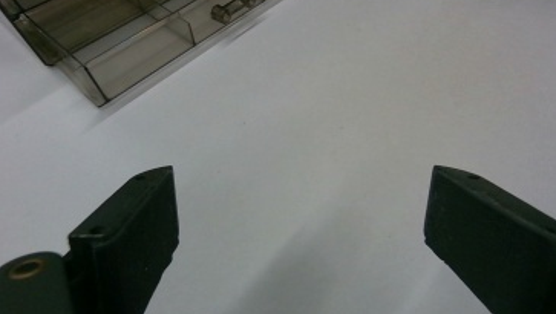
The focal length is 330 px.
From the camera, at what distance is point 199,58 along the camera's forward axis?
0.24 meters

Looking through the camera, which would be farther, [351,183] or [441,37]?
[441,37]

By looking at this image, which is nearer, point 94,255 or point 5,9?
point 94,255

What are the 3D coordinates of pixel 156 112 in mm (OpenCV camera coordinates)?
(-76, -28, 208)

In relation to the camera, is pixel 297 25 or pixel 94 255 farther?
pixel 297 25

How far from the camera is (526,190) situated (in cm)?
16.6

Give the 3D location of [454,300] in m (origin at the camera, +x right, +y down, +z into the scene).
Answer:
(0.073, 0.060, 0.138)

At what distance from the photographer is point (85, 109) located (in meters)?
0.21

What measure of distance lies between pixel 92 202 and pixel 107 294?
0.13m

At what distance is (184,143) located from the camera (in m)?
0.19

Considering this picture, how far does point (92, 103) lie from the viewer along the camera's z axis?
21.5 cm

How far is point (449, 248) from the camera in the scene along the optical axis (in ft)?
0.28

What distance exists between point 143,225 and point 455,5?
28.6 cm

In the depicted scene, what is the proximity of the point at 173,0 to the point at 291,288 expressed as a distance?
252 mm

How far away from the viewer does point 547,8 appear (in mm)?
254

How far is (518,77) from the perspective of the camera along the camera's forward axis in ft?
0.70

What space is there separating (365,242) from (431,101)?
0.338 feet
